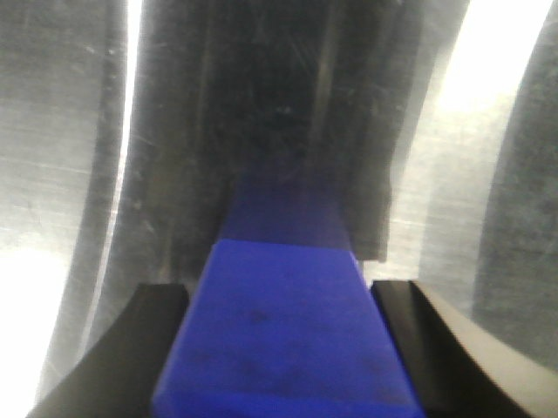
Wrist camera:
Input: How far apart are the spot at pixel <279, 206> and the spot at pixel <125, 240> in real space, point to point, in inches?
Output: About 1.9in.
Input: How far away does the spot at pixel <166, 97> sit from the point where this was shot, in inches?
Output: Maybe 4.7in.
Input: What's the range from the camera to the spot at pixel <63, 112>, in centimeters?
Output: 11.9cm.
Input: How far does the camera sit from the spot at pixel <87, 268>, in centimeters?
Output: Its depth is about 13.0cm.
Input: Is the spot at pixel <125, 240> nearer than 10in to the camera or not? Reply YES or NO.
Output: YES
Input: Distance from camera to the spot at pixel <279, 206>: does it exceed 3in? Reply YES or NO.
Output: YES
